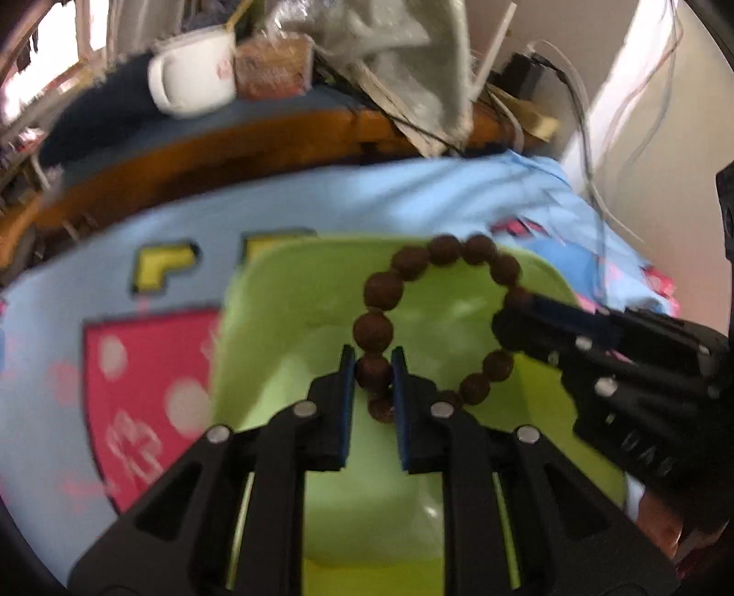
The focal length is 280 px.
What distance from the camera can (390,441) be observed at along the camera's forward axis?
0.397ft

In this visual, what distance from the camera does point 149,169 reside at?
0.573 ft

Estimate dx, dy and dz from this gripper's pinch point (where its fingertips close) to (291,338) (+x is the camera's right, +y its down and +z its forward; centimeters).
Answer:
(-4.0, -1.0, 0.7)

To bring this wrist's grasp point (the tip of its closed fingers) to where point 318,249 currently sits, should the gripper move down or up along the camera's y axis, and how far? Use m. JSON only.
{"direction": "up", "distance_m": 0.052}

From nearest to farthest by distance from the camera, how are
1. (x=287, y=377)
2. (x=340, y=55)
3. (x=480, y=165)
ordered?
(x=287, y=377)
(x=340, y=55)
(x=480, y=165)

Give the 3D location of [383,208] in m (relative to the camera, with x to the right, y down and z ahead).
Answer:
(0.009, -0.062, 0.210)

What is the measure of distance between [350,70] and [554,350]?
0.970 ft

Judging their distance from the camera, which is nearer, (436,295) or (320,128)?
(436,295)

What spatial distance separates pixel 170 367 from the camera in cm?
12.1

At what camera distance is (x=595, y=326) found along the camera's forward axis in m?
0.092

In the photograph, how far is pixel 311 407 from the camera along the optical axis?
7.5cm

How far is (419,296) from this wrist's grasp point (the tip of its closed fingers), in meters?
0.045

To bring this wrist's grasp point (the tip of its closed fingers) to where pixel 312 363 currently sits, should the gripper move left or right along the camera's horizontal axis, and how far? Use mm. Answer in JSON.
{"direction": "left", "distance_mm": 30}

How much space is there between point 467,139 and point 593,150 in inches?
9.96

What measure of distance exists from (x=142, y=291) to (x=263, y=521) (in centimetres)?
17.0

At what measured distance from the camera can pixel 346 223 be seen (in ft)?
0.646

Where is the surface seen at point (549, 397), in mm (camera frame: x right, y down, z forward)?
(100, 60, 127)

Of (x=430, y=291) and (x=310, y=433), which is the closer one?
(x=310, y=433)

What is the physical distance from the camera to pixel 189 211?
0.182 metres

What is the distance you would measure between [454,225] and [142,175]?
27.9cm

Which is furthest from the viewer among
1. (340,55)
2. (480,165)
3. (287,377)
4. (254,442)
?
(480,165)

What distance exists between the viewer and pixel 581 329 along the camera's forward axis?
3.68 inches

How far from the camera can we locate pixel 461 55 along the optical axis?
169 millimetres

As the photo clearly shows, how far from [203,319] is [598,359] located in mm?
188

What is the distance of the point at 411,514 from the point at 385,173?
0.243m

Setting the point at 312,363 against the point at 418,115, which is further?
the point at 418,115

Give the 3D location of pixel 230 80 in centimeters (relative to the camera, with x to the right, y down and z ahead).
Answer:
(-13.8, -20.6, 19.5)
